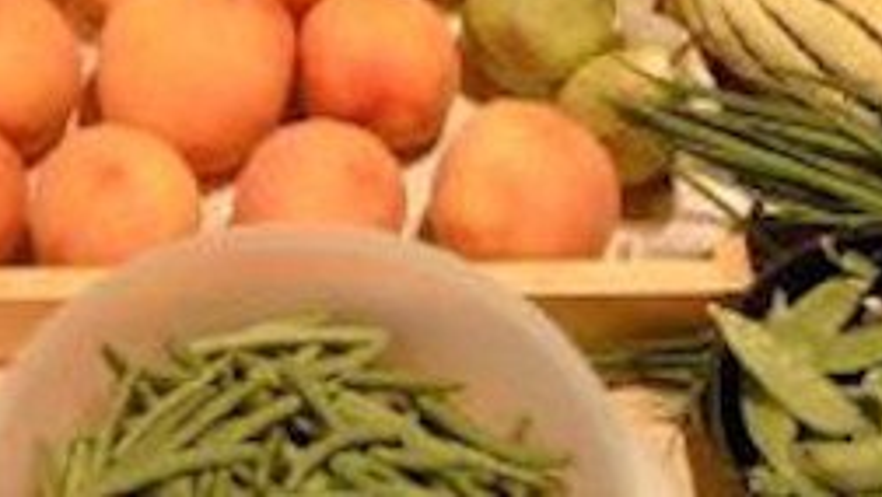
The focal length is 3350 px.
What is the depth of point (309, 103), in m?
1.417
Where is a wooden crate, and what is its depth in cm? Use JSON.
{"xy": [36, 288], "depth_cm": 133.7}
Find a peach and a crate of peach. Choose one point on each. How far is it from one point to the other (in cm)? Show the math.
Peach: at (197, 64), depth ≈ 137.6 cm
Crate of peach: at (253, 75), depth ≈ 137.8 cm
Gap in the image plane ≈ 2.3 cm
Depth gap = 137.8 − 137.6 = 0.2 cm
Total distance = √(gap in the image plane² + depth gap²) = √(2.3² + 0.2²) = 2.3 cm
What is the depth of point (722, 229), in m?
1.371
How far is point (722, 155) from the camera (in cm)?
134.9
